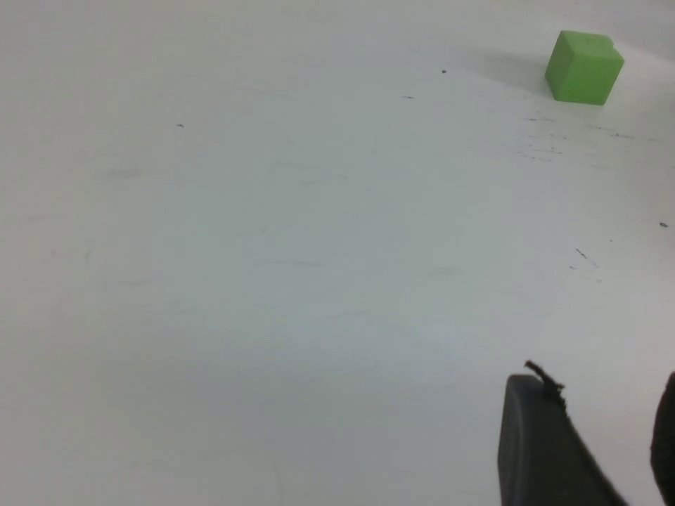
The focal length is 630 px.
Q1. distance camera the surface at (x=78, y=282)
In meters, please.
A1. about 0.304 m

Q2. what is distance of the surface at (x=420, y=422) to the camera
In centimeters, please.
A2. about 26.9 cm

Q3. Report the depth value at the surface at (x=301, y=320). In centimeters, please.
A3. about 30.4 cm

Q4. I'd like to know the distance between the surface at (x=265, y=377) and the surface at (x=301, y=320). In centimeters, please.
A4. about 3.8 cm

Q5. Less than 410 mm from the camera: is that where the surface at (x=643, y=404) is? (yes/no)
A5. yes

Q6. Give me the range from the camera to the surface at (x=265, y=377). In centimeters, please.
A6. about 27.7 cm

